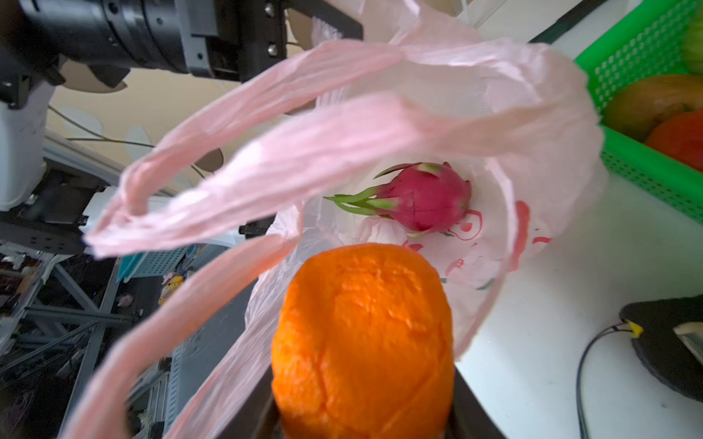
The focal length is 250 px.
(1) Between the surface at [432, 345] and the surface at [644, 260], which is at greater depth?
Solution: the surface at [644, 260]
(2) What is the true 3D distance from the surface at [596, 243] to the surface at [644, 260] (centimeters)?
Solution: 3.6 centimetres
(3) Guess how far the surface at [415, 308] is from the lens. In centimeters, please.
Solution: 6.7 centimetres
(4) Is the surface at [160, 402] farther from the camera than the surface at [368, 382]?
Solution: yes
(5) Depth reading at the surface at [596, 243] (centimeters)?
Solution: 26.3 centimetres
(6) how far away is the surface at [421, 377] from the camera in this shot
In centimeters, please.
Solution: 6.1 centimetres
